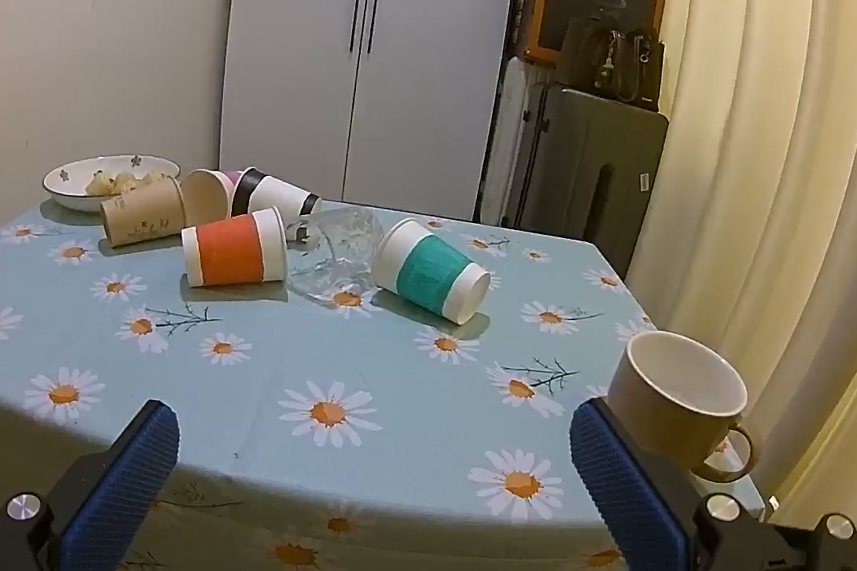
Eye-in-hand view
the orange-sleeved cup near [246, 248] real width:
6 cm
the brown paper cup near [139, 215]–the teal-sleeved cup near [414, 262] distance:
29 cm
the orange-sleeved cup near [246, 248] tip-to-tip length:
9 cm
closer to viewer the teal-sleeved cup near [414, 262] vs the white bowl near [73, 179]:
the teal-sleeved cup
